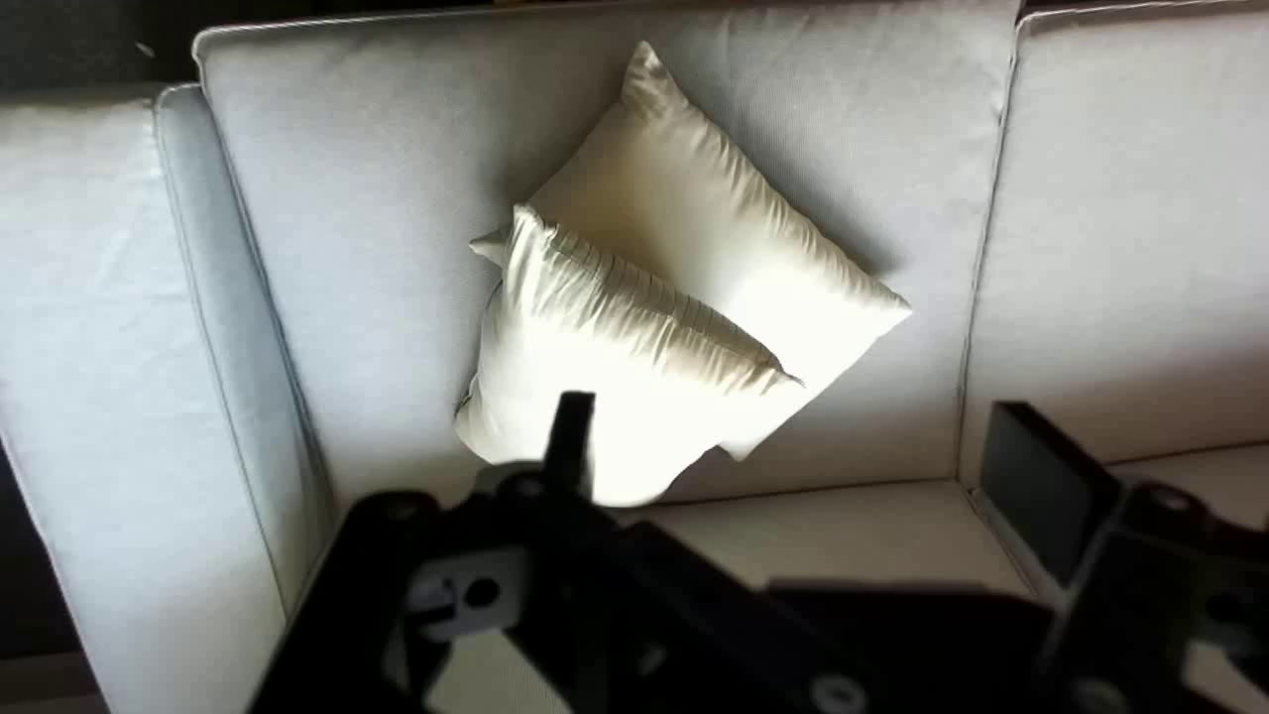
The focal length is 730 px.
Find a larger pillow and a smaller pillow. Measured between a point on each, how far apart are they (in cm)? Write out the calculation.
Larger pillow: at (713, 214), depth: about 70.8 cm
Smaller pillow: at (596, 366), depth: about 60.2 cm
Offset across the image: about 18.2 cm
Depth offset = 70.8 - 60.2 = 10.6 cm
Total distance = sqrt(offset across the image^2 + depth offset^2) = sqrt(18.2^2 + 10.6^2) = 21.1 cm
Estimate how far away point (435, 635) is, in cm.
11.2
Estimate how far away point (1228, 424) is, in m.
1.041
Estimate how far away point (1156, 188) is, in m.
0.901
